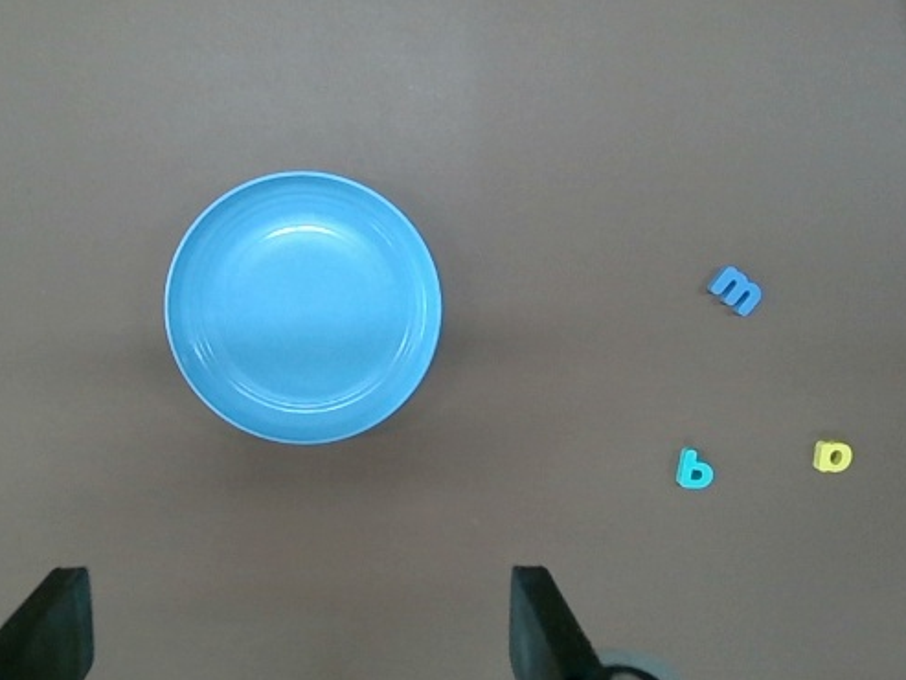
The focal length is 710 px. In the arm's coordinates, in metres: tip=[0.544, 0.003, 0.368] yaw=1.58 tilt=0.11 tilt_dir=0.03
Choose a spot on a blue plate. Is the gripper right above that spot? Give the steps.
Blue plate: at (302, 285)
Going straight down, the gripper lands at: (332, 299)
Error right in the image ≈ -0.022 m
Error up in the image ≈ 0.010 m
Image right, in the arm's axes = (cos(yaw), sin(yaw)) = (cos(1.58), sin(1.58)) = (-0.009, 1.000)
Image up, in the arm's axes = (-sin(yaw), cos(yaw)) = (-1.000, -0.009)
Move = error right × image right + error up × image up = -0.022 × (-0.009, 1.000) + 0.010 × (-1.000, -0.009) = (-0.010, -0.022) m
Goal = tip + move = (0.544, 0.003) + (-0.010, -0.022) = (0.534, -0.019) m
Distance to move = √((-0.010)² + (-0.022)²) = 0.024 m
Lined up (within 0.02 m)? 0.024 ≥ 0.02, so no
